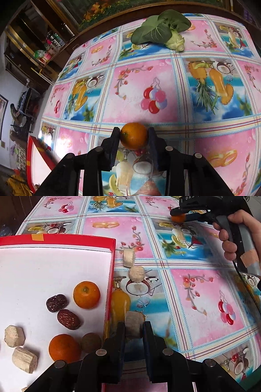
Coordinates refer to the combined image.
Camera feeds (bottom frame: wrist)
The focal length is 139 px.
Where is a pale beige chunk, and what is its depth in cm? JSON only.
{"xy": [133, 323], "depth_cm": 12.1}
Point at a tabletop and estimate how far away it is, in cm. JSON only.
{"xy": [188, 307], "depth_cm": 18.9}
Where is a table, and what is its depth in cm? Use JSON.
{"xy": [194, 294], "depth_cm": 20.3}
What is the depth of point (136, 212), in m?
0.296
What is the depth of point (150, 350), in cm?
8.1
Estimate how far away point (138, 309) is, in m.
0.179
